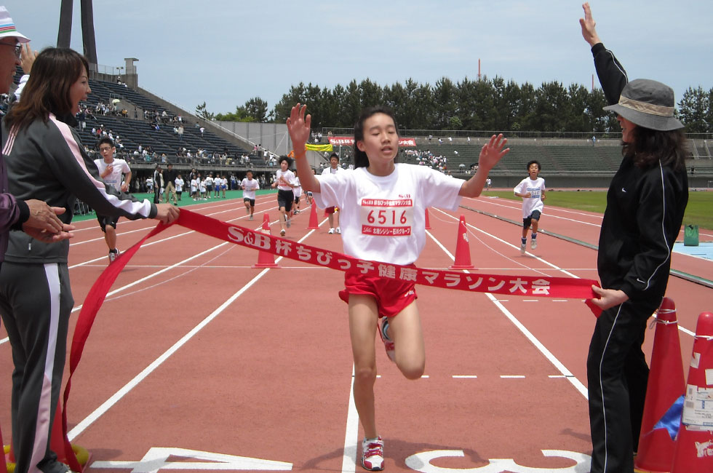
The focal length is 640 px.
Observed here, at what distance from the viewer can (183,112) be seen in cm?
6531

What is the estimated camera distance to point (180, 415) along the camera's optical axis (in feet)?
15.5

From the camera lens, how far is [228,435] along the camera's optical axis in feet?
14.3

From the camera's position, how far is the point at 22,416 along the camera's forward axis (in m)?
3.33

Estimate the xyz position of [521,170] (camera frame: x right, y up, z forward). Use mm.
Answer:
(19169, 7659, 74312)

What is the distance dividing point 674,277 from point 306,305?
6.67 m

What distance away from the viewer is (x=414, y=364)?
3.65 meters

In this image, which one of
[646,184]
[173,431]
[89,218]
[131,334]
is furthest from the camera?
[89,218]

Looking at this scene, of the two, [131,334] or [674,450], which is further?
[131,334]

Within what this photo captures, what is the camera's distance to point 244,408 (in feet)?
16.0

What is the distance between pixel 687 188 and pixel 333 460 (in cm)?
262

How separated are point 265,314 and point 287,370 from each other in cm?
244

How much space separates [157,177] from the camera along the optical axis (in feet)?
115

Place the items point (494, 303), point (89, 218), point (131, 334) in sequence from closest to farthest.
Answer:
1. point (131, 334)
2. point (494, 303)
3. point (89, 218)

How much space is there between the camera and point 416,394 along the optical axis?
523 centimetres

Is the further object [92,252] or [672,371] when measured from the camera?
[92,252]

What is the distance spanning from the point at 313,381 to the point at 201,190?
4126 cm

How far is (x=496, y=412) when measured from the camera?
480 centimetres

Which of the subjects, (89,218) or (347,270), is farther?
(89,218)

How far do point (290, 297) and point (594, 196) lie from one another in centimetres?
4306

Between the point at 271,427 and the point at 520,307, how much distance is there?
503cm

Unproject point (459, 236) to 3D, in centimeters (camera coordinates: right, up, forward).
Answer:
(200, -1, 1244)

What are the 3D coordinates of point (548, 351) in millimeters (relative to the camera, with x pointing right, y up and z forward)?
(1956, -1172, 6492)
